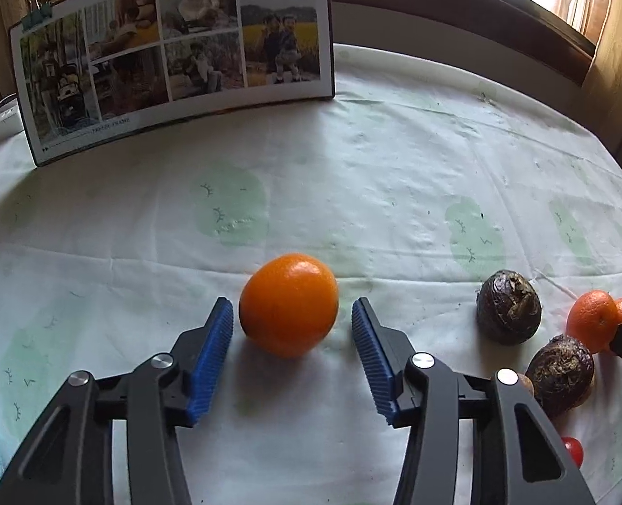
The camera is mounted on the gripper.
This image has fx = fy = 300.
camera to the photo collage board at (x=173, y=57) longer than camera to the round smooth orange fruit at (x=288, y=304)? yes
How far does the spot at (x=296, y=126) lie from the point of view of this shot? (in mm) 215 millimeters
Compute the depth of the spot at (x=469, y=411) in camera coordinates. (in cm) 6.9 centimeters
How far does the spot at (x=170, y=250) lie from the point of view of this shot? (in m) 0.142 meters
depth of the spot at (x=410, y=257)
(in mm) 154 millimeters
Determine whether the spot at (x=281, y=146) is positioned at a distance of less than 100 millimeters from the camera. no
